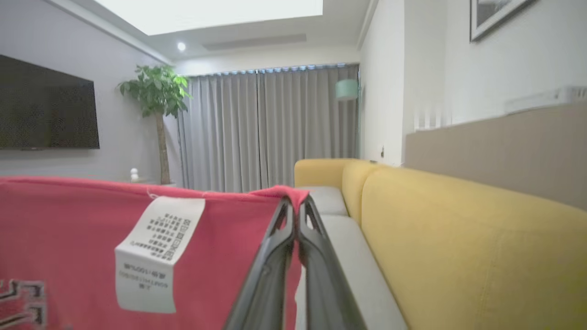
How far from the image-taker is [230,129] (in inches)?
145.31

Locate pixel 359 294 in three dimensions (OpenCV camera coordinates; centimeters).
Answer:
(19.1, 32.7, 65.7)

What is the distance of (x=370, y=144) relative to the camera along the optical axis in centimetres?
265.3

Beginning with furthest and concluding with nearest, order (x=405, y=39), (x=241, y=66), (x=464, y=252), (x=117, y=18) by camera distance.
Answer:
1. (x=241, y=66)
2. (x=117, y=18)
3. (x=405, y=39)
4. (x=464, y=252)

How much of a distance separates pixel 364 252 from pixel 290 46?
337.1cm

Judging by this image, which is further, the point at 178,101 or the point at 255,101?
the point at 255,101

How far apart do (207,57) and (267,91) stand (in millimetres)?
1093

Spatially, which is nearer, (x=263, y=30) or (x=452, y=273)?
(x=452, y=273)

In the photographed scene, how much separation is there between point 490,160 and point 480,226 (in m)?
0.474

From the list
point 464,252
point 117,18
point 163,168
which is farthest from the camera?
point 163,168

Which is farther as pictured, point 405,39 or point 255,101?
point 255,101

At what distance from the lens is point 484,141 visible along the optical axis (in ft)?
2.500

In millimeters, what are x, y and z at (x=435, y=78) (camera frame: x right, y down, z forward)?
(948, -704, 1482)

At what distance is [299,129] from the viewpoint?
3.580 meters

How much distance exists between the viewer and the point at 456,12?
1.314 metres

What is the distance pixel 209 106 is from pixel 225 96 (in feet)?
1.017

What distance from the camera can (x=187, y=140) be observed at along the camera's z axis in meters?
3.788

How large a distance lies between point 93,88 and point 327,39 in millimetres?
2884

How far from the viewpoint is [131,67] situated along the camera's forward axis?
281.2 cm

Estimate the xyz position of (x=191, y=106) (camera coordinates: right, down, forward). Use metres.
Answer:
(-1.689, -1.268, 3.700)

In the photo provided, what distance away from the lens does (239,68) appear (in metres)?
3.507

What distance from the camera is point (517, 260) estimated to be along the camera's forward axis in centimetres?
35.0

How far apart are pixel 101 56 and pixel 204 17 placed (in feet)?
4.028
